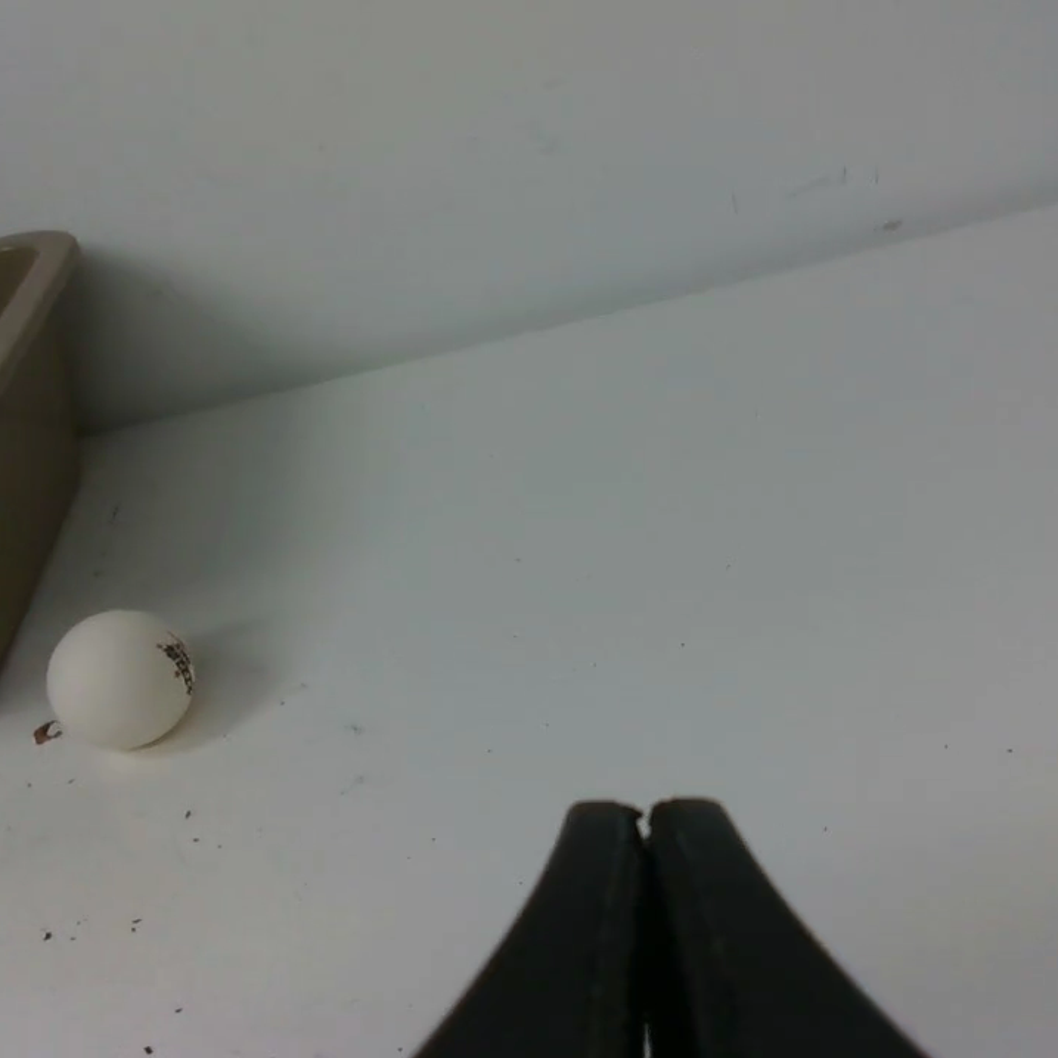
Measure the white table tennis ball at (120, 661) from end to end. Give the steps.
Actual span ~ 4.0 cm
Endpoints: (120, 611), (120, 748)
Apparent span = 748 - 611 = 137 px
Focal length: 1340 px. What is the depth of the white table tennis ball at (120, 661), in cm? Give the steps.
Depth = focal length * actual span / apparent span = 1340 * 4.0 / 137 = 39.1 cm
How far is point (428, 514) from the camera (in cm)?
47.4
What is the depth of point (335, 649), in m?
0.42
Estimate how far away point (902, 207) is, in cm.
58.5
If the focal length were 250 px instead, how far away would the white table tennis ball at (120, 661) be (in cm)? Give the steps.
Depth = focal length * actual span / apparent span = 250 * 4.0 / 137 = 7.3 cm
